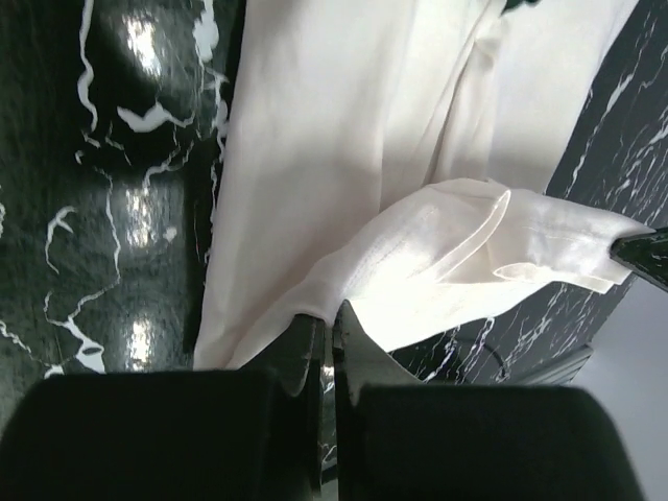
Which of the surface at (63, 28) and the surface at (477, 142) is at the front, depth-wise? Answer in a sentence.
Pretty sure it's the surface at (63, 28).
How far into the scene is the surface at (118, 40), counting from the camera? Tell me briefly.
12.4 centimetres.
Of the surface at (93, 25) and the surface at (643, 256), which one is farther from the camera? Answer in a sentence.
I think the surface at (643, 256).
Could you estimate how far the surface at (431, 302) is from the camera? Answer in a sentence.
It's 23.0 centimetres away.
